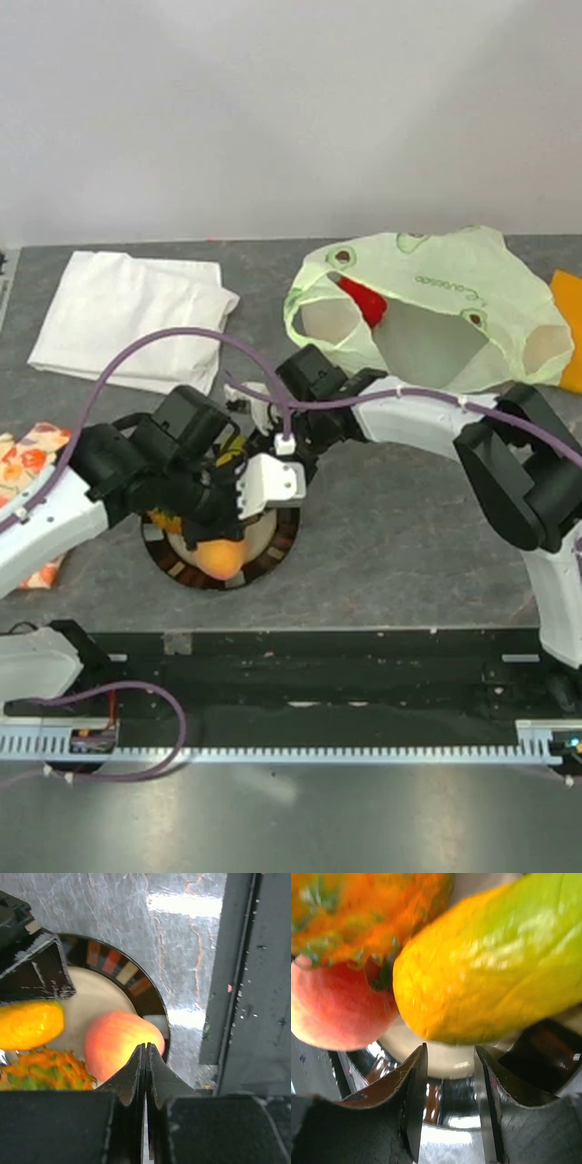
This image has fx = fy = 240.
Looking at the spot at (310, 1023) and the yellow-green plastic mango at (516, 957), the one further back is the spot at (310, 1023).
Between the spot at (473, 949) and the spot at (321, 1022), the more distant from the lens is the spot at (321, 1022).
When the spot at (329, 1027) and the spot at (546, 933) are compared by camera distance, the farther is the spot at (329, 1027).
